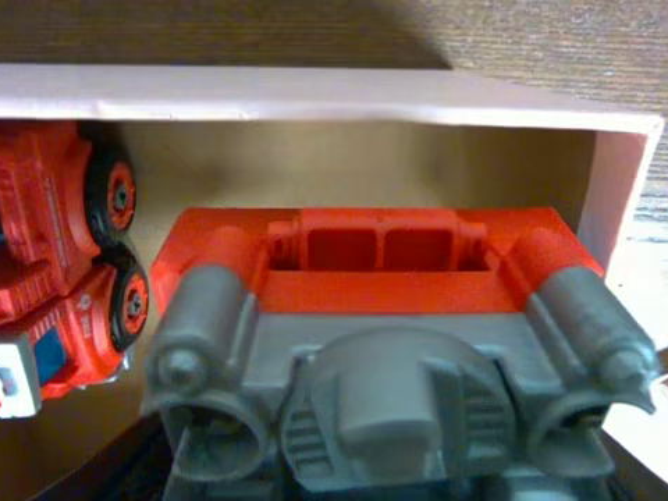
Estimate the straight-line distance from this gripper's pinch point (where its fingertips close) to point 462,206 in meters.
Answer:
0.113

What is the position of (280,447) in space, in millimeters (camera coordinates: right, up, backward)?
(-7, -28, -64)

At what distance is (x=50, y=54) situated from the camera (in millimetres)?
150

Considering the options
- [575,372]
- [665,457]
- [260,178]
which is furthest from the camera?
[665,457]

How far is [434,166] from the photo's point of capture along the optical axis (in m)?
0.173

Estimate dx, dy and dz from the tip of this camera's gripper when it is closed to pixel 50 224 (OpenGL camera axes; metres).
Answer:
(-0.081, 0.042, -0.033)

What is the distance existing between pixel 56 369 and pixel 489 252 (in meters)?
0.128

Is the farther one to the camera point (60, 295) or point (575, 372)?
point (60, 295)

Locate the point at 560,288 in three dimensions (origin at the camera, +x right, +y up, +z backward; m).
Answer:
(0.034, -0.006, -0.066)

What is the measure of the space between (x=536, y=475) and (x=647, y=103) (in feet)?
0.551

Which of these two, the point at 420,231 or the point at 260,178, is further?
the point at 260,178

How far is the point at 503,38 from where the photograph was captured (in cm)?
15.6

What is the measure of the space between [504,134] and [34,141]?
0.152m

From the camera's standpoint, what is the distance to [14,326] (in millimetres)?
120

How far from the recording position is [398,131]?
0.546ft

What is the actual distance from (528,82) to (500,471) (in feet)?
0.474

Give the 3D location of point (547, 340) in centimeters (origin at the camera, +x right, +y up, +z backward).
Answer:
(3.1, -1.3, -6.4)

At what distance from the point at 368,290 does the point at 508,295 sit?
0.90 inches

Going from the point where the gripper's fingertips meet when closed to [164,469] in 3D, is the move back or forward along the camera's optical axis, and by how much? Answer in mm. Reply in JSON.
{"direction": "back", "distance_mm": 26}

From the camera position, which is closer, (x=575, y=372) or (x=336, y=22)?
(x=575, y=372)

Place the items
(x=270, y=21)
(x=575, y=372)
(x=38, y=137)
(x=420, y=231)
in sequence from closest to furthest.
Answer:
(x=575, y=372) < (x=420, y=231) < (x=38, y=137) < (x=270, y=21)

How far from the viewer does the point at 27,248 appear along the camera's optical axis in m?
0.125

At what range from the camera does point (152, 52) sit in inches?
5.95

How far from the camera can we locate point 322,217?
8.4 centimetres

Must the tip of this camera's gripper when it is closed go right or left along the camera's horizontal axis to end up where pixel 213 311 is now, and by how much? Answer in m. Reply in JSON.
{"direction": "left", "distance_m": 0.018}

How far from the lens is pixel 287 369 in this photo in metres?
0.061

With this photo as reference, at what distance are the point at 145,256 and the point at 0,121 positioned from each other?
0.244ft
